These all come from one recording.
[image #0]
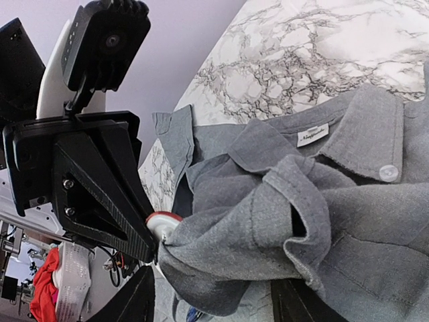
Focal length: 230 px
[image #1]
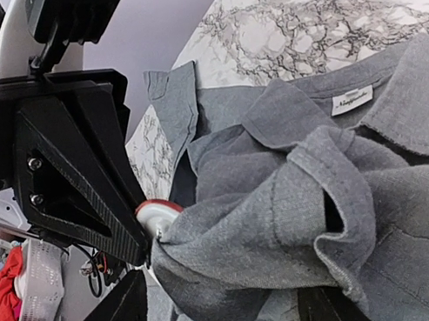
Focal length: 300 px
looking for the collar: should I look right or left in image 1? right
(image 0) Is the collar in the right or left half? right
